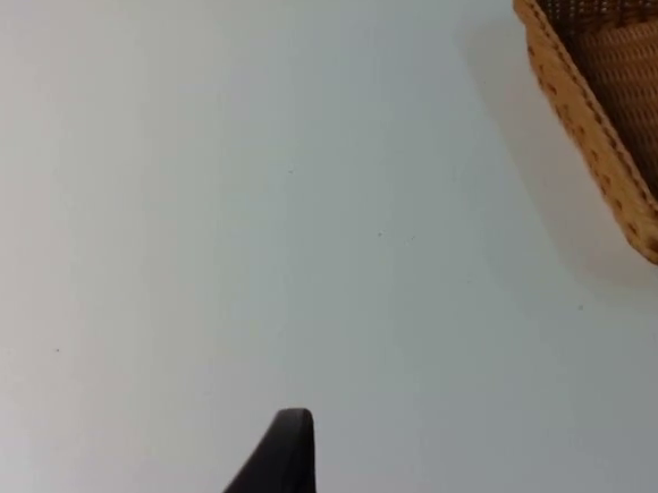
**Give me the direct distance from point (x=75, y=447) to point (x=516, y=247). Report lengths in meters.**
Roughly 0.304 meters in a straight line.

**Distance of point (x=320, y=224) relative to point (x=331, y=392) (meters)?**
It's about 0.130 meters.

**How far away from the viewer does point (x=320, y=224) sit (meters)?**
Somewhere near 0.492 meters.

